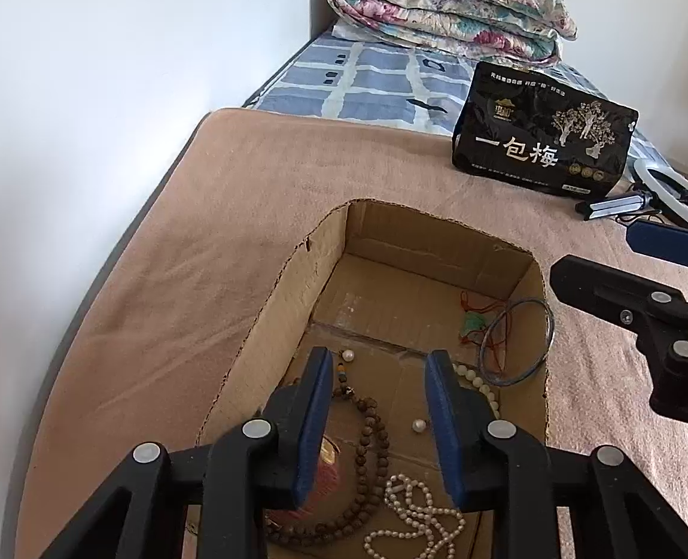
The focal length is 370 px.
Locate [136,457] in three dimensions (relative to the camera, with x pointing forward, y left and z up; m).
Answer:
(0.071, 0.050, -0.043)

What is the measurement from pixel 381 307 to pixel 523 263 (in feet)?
0.396

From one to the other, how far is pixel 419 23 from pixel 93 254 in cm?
98.3

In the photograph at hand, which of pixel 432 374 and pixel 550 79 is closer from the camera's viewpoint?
pixel 432 374

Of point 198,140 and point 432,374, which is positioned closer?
point 432,374

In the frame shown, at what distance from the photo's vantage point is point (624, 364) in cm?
26.9

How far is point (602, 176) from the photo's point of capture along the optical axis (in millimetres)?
391

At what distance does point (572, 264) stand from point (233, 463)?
0.124m

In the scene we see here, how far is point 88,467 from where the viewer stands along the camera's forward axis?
192mm

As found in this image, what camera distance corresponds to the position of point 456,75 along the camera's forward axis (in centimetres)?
77.0

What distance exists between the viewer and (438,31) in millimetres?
853

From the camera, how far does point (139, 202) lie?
0.364 metres

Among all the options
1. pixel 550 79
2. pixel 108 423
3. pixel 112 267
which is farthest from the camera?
pixel 550 79

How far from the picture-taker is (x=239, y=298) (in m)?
0.297

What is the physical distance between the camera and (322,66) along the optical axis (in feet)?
2.440

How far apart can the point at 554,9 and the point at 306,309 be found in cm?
106.7

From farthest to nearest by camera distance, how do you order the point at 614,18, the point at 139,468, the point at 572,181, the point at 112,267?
the point at 614,18, the point at 572,181, the point at 112,267, the point at 139,468

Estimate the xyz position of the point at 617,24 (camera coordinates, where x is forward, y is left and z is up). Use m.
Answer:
(0.982, -1.173, 1.119)

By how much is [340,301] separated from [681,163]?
7.582ft

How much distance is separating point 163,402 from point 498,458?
0.238 metres

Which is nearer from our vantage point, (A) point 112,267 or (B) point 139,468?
(B) point 139,468

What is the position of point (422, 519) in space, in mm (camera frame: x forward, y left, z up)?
(189, -44, -148)

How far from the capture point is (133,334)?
0.266 meters
